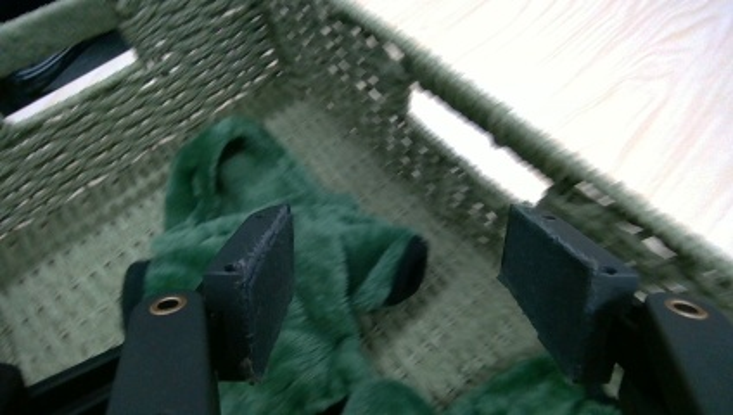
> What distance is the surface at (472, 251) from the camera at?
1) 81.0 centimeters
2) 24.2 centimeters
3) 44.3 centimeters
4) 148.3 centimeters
2
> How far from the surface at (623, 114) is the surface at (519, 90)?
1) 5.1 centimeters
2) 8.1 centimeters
2
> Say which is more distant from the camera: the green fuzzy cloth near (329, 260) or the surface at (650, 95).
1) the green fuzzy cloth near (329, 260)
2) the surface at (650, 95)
2
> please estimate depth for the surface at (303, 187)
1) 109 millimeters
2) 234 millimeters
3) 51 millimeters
2
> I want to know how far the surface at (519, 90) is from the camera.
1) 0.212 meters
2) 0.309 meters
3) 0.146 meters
2
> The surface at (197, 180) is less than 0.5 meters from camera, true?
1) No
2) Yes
2
